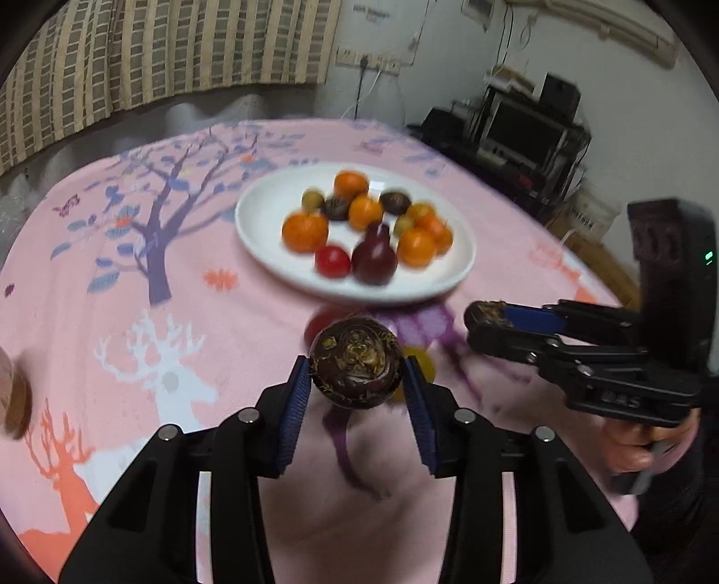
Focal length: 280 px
Would the monitor lead if the dark brown passion fruit at (356, 363) and the monitor got reeled in toward the camera together? -> no
Would a depth camera at this viewpoint give the dark brown passion fruit at (356, 363) a greater depth reading than the monitor? -> no
Viewing this photo upside down, on which side of the dark brown passion fruit at (356, 363) does the monitor appear: right or left? -> left
If you tore the picture into two strips with a vertical tear separating the monitor from the dark brown passion fruit at (356, 363), which strip would the monitor be on, the right or left strip? -> right
